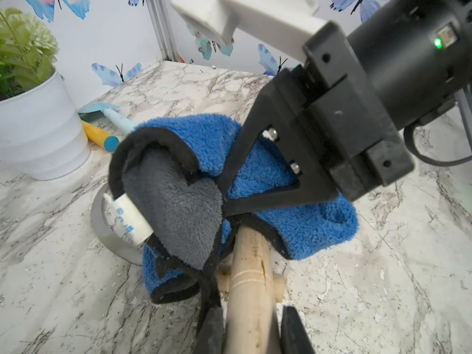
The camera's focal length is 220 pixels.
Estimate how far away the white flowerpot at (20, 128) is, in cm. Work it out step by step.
Physical size: about 11.5 cm
Opposite edges: (8, 99), (41, 179)
Size in the image = sqrt((41 - 8)^2 + (179 - 99)^2) = 87 px
Distance from the camera = focal length * physical size / size in the image = 220 * 11.5 / 87 = 29.1 cm
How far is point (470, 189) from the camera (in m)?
0.282
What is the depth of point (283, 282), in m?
0.200
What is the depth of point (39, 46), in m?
0.274
